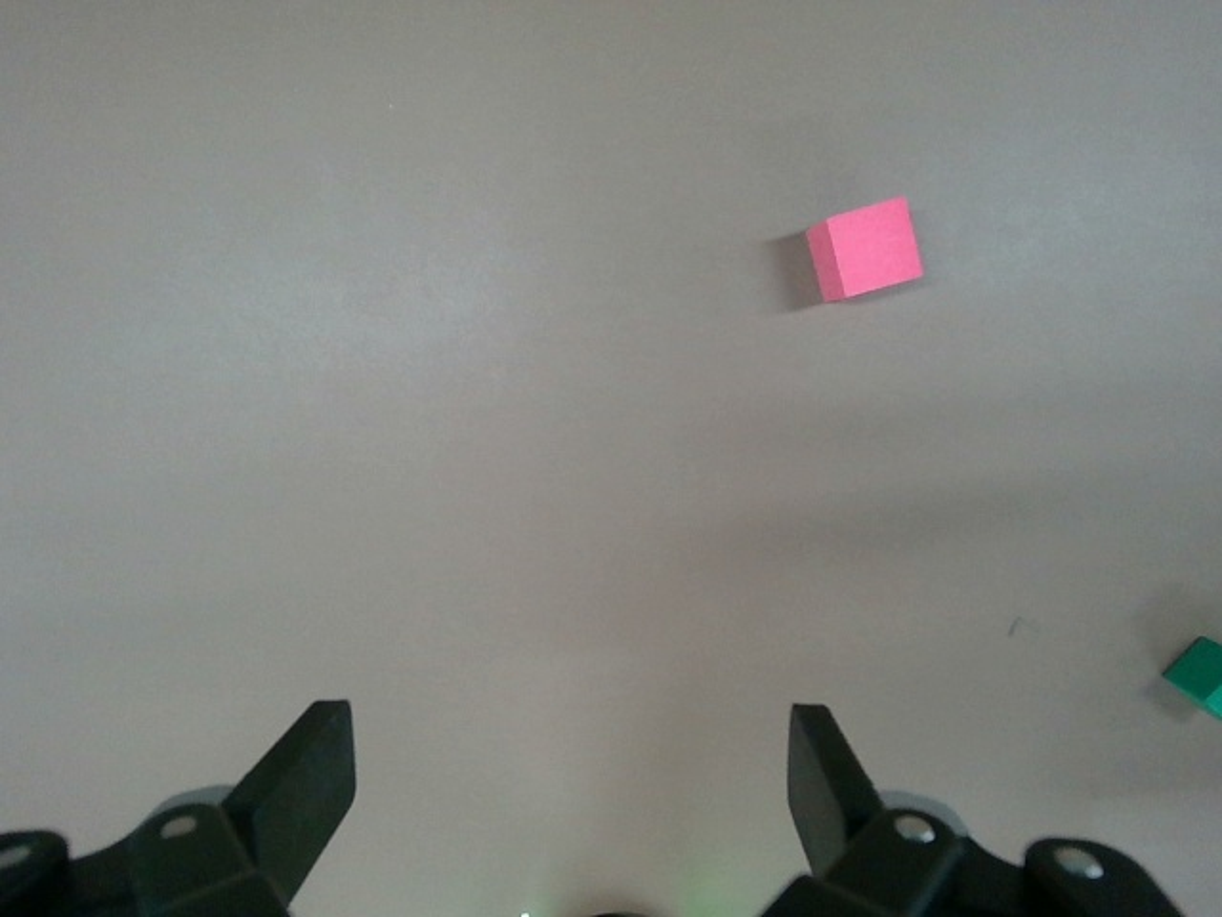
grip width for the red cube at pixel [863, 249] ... 73 millimetres.
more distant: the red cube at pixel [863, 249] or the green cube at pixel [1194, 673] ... The green cube.
